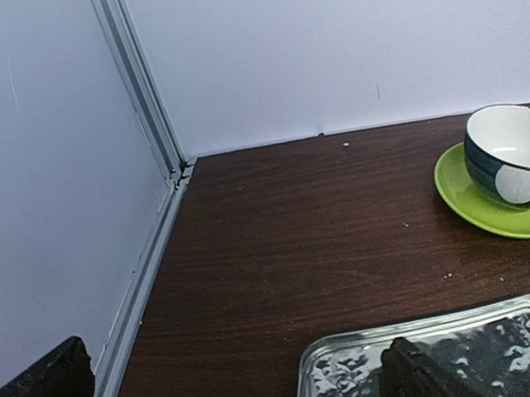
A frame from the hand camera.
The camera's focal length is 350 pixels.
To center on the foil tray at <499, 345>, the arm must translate right.
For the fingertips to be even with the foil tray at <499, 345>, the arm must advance 47 mm.
